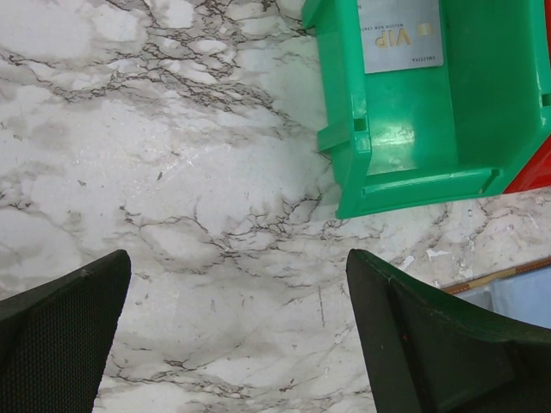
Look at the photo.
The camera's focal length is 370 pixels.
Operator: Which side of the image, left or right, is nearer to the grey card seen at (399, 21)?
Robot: Right.
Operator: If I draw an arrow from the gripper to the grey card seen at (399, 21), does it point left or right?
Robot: Right.
